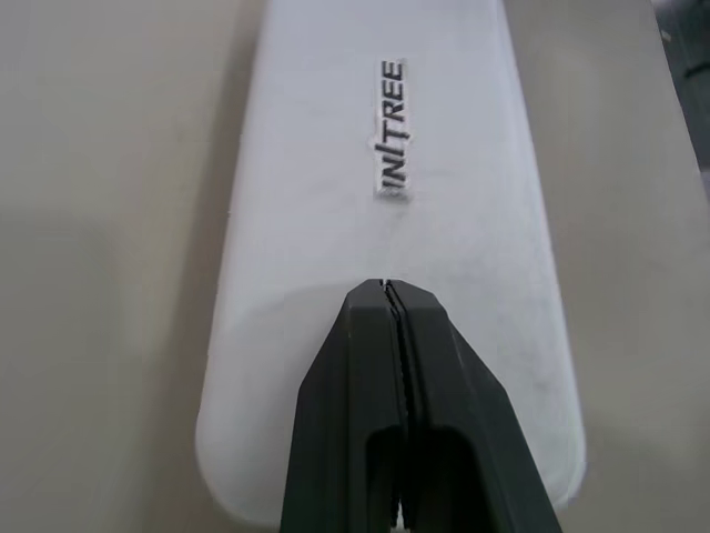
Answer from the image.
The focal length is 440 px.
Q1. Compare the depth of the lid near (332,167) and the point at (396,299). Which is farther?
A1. The lid near (332,167) is farther.

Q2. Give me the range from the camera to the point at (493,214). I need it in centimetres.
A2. I'd say 11.1 centimetres.

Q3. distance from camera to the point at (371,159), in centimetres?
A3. 11.3 centimetres from the camera.

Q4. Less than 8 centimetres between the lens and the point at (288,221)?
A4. no

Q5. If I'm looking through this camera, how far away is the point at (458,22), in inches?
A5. It's roughly 5.3 inches from the lens.

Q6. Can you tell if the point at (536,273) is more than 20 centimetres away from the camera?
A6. no

